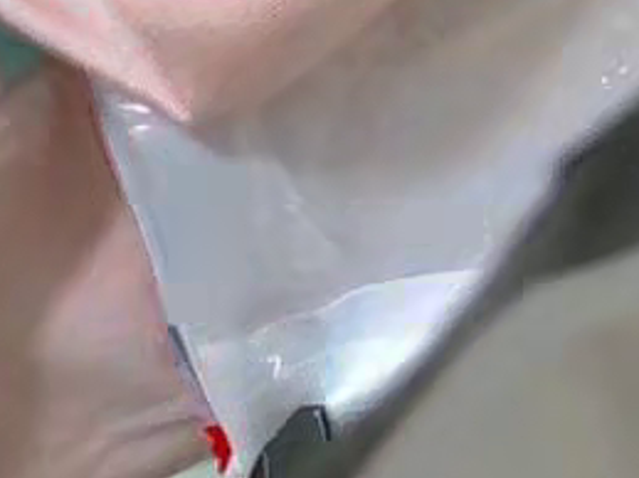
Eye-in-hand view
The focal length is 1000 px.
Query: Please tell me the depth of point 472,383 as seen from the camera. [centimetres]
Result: 9.0 centimetres.
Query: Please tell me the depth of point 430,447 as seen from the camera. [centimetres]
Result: 8.8 centimetres.
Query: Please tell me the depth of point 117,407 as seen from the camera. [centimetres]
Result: 15.2 centimetres.
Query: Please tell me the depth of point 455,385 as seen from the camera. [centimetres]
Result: 9.1 centimetres.
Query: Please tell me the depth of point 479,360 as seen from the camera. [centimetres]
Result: 9.2 centimetres.
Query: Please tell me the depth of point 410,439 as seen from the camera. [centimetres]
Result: 9.0 centimetres.
